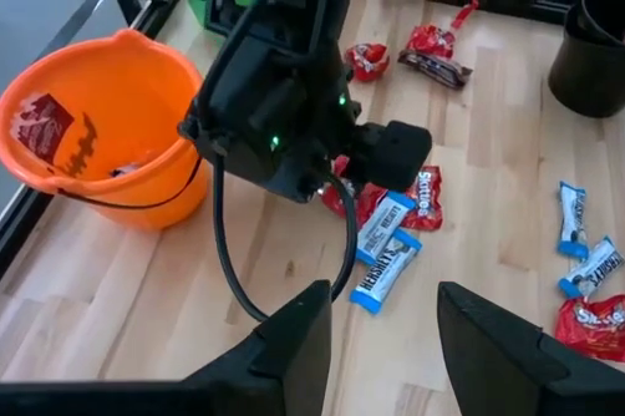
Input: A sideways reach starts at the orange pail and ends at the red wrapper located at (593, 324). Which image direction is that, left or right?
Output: right
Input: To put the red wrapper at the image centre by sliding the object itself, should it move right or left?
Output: left
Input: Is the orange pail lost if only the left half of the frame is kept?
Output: no
